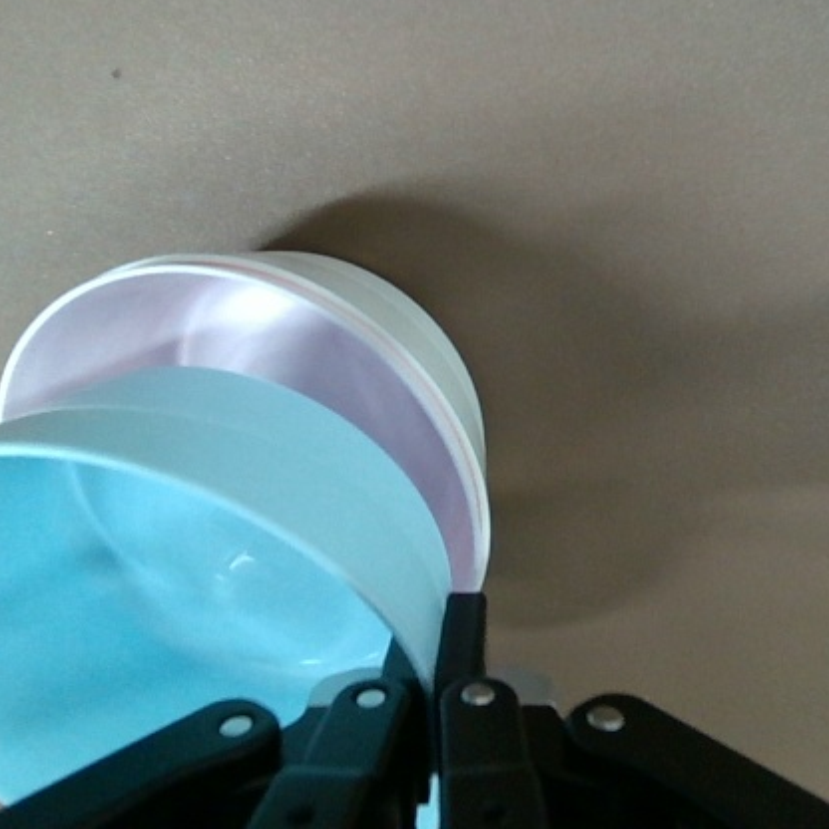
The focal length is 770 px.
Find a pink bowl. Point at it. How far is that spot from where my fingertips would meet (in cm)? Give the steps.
Where the fingertips would meet: at (444, 634), depth ≈ 16.4 cm
Pink bowl: at (281, 361), depth ≈ 20.9 cm
Forward = object depth − fingertip depth = 20.9 − 16.4 = 4.5 cm
Right of the fingertips ≈ -4.7 cm
Down from the fingertips ≈ -5.8 cm
Straight-line distance = √(forward² + right² + down²) = √(4.5² + (-4.7)² + (-5.8)²) = 8.7 cm
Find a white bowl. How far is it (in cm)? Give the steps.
Location: (377, 295)
Edge pixels: (56, 301), (485, 457)
Size in pixels = √((485 − 56)² + (457 − 301)²) = 456 px
Physical size ≈ 11.8 cm
Distance from the camera = focal length × physical size ÷ size in pixels = 770 × 11.8 ÷ 456 = 19.9 cm
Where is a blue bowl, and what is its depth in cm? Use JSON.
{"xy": [112, 610], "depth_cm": 18.0}
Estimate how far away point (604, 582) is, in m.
0.218
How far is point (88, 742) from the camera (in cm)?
16.8
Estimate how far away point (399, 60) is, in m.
0.175
